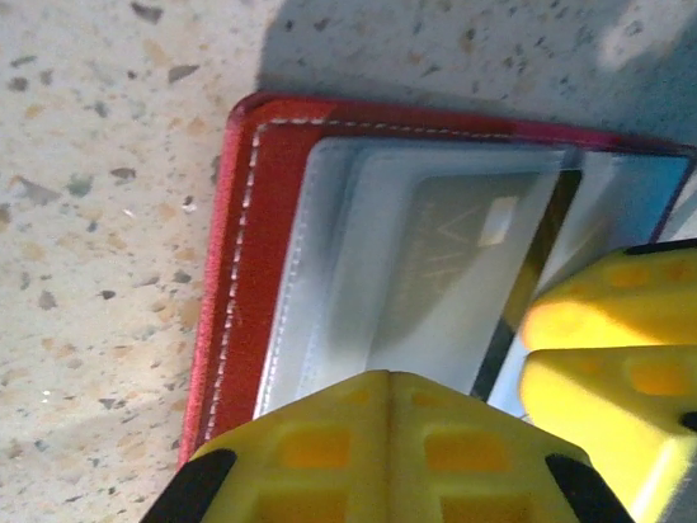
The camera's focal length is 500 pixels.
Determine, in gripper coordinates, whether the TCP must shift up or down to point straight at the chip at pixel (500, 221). up
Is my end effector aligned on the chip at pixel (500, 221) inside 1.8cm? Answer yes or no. no
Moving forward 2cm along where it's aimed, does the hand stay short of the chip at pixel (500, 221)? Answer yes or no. yes
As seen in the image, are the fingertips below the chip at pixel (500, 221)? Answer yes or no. yes
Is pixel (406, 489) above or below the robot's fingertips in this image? below
